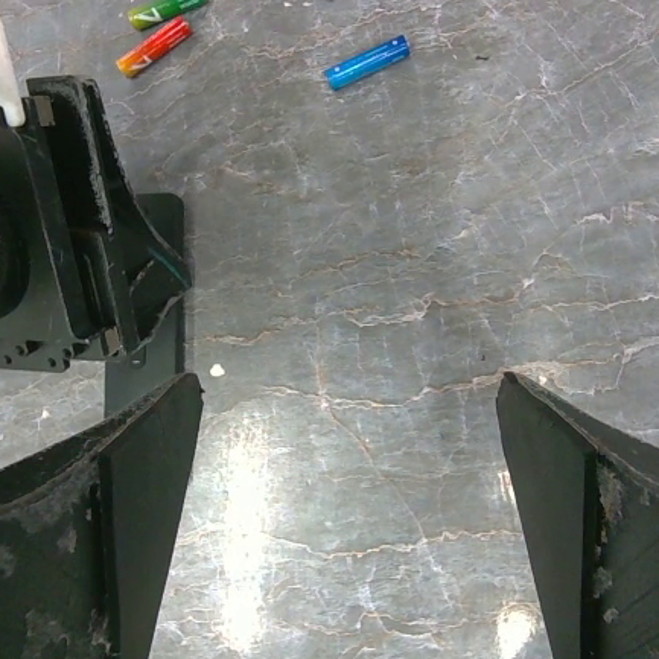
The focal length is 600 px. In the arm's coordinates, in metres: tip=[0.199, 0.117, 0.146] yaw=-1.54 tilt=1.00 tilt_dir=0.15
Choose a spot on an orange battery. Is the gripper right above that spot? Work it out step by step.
Orange battery: at (177, 29)
Where the gripper would land: (400, 383)
Error right in the image ≈ -0.111 m
Error up in the image ≈ 0.185 m
Image right, in the arm's axes = (cos(yaw), sin(yaw)) = (cos(-1.54), sin(-1.54)) = (0.031, -1.000)
Image up, in the arm's axes = (-sin(yaw), cos(yaw)) = (1.000, 0.031)
Move = error right · image right + error up · image up = -0.111 · (0.031, -1.000) + 0.185 · (1.000, 0.031) = (0.182, 0.117) m
Goal = tip + move = (0.199, 0.117) + (0.182, 0.117) = (0.381, 0.234) m
Length of the move = √(0.182² + 0.117²) = 0.216 m
Lined up (within 0.02 m)? 0.216 ≥ 0.02, so no
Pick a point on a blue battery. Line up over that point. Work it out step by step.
Blue battery: at (396, 49)
Where the gripper would land: (400, 383)
Error right in the image ≈ 0.002 m
Error up in the image ≈ 0.162 m
Image right, in the arm's axes = (cos(yaw), sin(yaw)) = (cos(-1.54), sin(-1.54)) = (0.031, -1.000)
Image up, in the arm's axes = (-sin(yaw), cos(yaw)) = (1.000, 0.031)
Move = error right · image right + error up · image up = 0.002 · (0.031, -1.000) + 0.162 · (1.000, 0.031) = (0.162, 0.003) m
Goal = tip + move = (0.199, 0.117) + (0.162, 0.003) = (0.361, 0.120) m
Length of the move = √(0.162² + 0.003²) = 0.162 m
Lined up before the move (within 0.02 m)? 0.162 ≥ 0.02, so no
